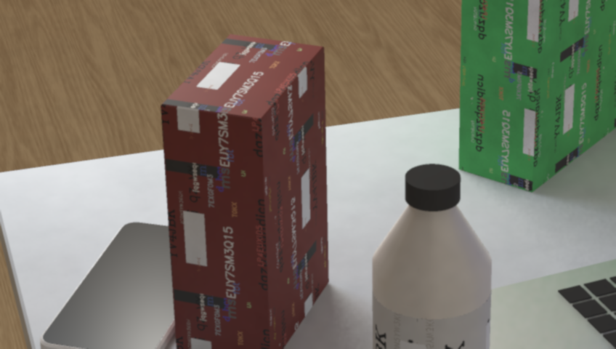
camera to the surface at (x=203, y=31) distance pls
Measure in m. 3.4
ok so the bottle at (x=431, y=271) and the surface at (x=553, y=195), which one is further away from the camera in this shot surface at (x=553, y=195)
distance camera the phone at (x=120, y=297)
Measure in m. 1.2
